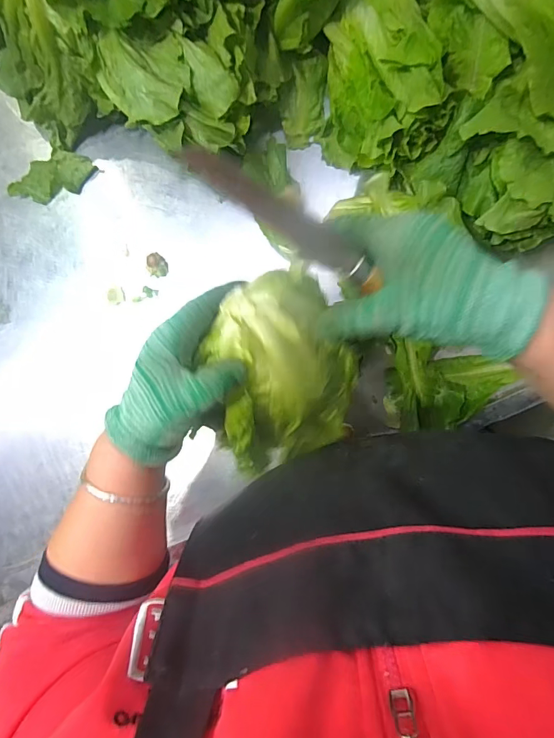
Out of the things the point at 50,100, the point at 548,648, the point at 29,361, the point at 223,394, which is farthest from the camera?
the point at 29,361

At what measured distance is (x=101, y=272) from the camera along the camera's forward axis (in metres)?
0.494

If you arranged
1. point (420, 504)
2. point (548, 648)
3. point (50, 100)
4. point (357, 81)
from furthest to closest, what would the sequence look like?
point (50, 100) > point (357, 81) > point (420, 504) > point (548, 648)

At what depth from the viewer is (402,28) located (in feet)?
1.151

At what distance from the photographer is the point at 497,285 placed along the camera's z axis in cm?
22.1

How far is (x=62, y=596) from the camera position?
0.294 metres

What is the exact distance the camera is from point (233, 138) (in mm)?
397

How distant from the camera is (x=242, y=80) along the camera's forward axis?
388 mm

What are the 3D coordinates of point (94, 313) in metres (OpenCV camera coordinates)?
(-0.215, -0.065, 0.495)

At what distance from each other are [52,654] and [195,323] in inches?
9.03

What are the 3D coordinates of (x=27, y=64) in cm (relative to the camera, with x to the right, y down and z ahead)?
(-26.0, -31.8, 43.7)

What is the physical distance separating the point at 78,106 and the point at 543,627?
0.578 metres

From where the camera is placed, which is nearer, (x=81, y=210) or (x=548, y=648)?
(x=548, y=648)

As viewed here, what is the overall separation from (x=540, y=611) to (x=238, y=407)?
18.4 centimetres

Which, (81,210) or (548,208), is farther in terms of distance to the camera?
(81,210)

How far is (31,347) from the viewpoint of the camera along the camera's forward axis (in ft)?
1.684

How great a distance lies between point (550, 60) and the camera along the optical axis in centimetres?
32.1

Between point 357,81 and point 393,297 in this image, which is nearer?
point 393,297

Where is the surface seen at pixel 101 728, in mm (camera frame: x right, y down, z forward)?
(-74, 151, 176)

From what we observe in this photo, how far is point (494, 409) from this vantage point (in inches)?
15.99

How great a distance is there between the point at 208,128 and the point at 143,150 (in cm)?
14.2

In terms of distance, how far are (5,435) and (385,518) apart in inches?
19.40

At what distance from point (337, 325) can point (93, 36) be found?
0.370 m
